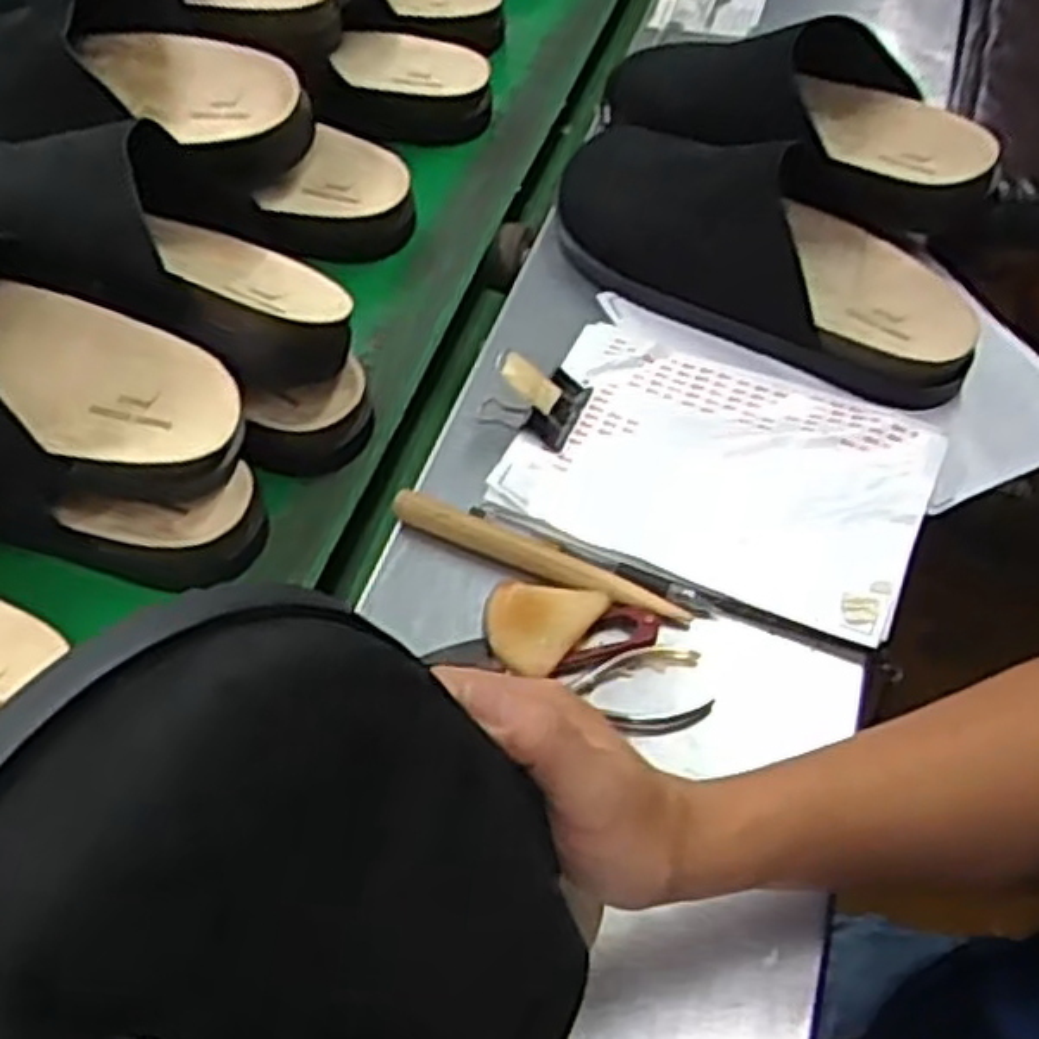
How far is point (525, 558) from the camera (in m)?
0.55
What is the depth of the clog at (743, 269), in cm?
65.3
